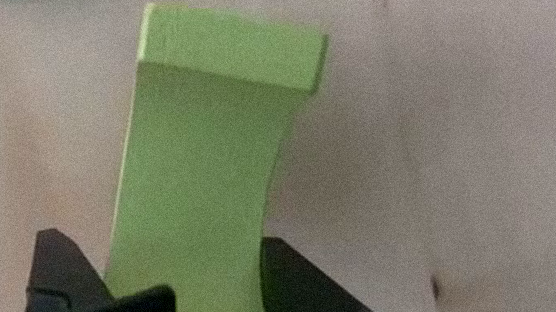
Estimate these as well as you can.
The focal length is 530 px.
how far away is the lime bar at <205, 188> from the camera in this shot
9.5 centimeters
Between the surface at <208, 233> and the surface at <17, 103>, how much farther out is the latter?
2.0 centimeters
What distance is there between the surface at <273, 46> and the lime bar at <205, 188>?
2.7 centimeters
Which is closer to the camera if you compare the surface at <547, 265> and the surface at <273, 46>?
the surface at <273, 46>
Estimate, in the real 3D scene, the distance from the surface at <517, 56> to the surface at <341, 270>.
6.7 centimeters
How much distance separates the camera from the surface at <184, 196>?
9.4 centimeters
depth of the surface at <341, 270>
13.7 centimeters
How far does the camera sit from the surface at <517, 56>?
13.8 centimeters
